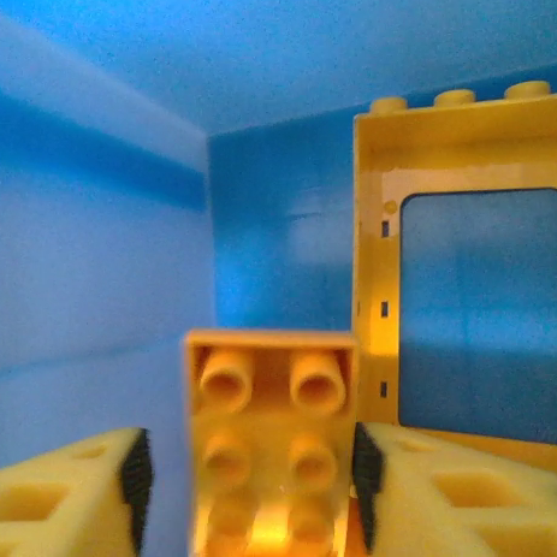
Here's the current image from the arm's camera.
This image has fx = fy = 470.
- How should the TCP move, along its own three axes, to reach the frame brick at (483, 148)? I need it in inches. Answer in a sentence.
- In the gripper frame, the offset from the fingertips to the frame brick at (483, 148) is 2.6 inches to the right, 1.8 inches up and 2.6 inches forward.
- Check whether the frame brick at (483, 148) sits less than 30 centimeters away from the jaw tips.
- yep
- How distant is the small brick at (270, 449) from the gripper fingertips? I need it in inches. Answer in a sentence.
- The small brick at (270, 449) lies roughly 0.2 inches from the fingertips.
